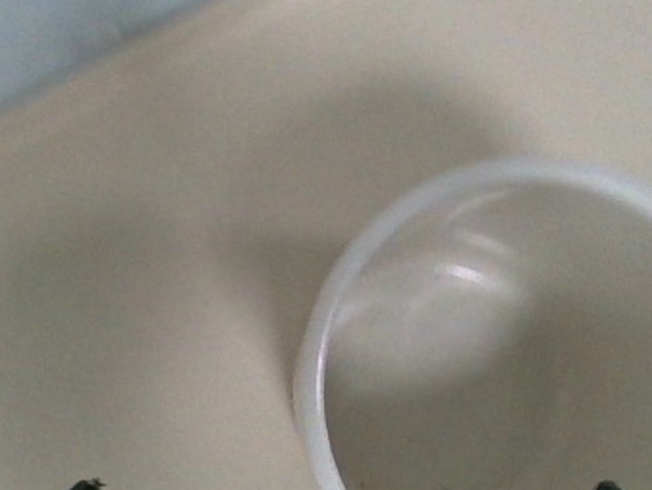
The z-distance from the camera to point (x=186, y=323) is 23.3 cm.
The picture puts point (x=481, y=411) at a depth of 23.2 cm.
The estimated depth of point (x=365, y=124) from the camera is 25.5 cm.
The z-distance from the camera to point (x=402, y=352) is 23.3 cm.
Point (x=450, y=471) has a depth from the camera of 22.7 cm.
